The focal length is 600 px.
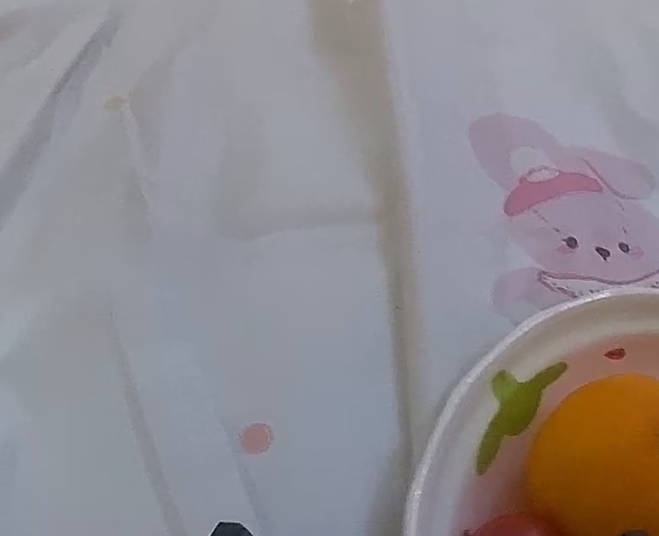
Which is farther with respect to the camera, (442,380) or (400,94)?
(400,94)

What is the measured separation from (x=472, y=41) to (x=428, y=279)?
167mm

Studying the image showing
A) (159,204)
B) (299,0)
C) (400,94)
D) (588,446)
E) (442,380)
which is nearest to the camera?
(588,446)

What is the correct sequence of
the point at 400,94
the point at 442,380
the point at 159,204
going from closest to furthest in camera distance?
1. the point at 442,380
2. the point at 159,204
3. the point at 400,94

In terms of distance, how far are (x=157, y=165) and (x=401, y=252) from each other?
11.2 cm

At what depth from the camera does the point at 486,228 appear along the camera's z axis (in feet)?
0.78

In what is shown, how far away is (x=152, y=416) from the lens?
0.18 meters

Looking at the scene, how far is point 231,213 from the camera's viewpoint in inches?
9.24

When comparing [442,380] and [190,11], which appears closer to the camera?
[442,380]

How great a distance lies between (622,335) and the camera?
19.8 cm

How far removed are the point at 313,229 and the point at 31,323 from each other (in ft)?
0.37

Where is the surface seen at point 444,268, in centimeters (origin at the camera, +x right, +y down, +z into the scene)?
(4.3, 0.0, 22.2)

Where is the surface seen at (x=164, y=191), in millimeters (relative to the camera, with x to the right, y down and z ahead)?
(-69, -33, 241)

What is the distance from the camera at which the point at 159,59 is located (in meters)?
0.30

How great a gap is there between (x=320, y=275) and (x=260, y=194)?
0.05 m

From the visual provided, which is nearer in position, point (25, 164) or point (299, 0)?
point (25, 164)

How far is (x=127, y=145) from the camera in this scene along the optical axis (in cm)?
25.7

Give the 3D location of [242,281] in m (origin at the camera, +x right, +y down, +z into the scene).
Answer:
(-0.032, 0.004, 0.217)

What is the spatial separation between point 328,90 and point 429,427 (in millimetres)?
167

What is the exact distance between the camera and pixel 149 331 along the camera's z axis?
203 millimetres

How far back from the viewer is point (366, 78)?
0.904ft

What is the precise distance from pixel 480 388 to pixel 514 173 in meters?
0.12

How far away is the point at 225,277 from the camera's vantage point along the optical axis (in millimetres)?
217
